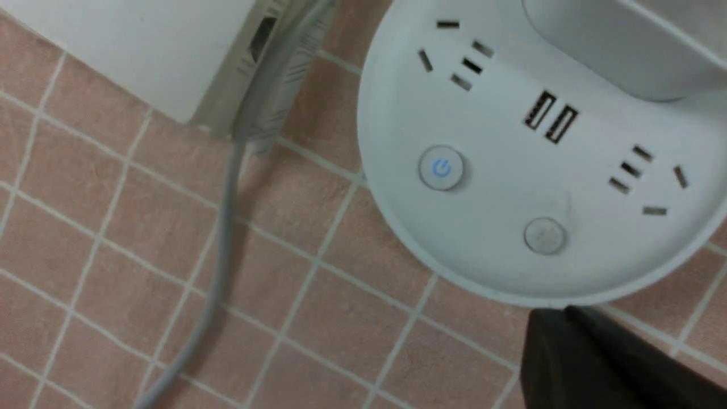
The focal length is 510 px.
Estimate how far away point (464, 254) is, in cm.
18.5
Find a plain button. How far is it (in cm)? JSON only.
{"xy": [545, 236], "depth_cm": 17.8}
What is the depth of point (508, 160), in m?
0.177
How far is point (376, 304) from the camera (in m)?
0.222
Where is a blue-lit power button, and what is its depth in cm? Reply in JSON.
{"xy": [442, 168], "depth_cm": 17.9}
